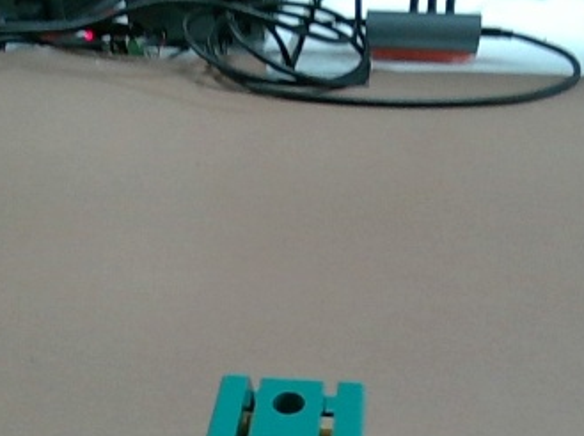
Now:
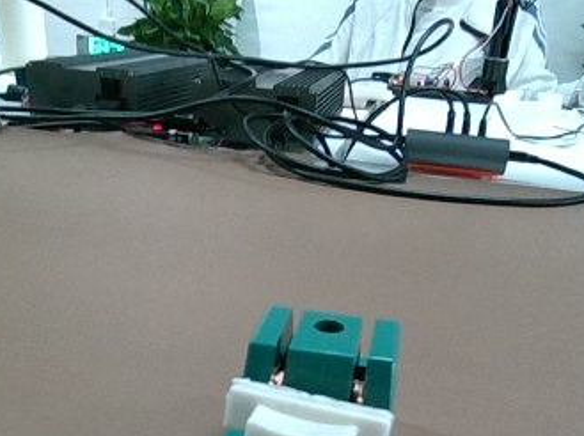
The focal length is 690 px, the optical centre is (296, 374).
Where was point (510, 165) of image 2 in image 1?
[482, 44]
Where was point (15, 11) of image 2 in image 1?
out of view
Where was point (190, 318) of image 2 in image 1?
[148, 323]
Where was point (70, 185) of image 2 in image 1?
[1, 135]
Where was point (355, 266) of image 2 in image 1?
[319, 222]
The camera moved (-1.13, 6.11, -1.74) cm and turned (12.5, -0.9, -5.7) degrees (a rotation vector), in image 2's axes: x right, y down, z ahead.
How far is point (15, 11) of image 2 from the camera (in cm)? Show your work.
Same point in image 1: out of view, so can't triangulate
Depth by eye ≈ 97.2 cm
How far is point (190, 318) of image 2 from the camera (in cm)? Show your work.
Same point in image 1: (148, 323)
Lens distortion: small
Without the rotation = (148, 323) rotated by (-12.5, 0.9, 5.7) degrees = (157, 460)
Shift in y = 460 − 318 = 142 px
Pixels from centre = 460 − 374 = 86 px
Depth = (focal length × move down − pixels from centre × move ahead) / shift = (690 × 6.11 − 86 × (-1.74)) / 142 = (4215.9 − (-149.64)) / 142 = 4365.54 / 142 = 30.7 cm
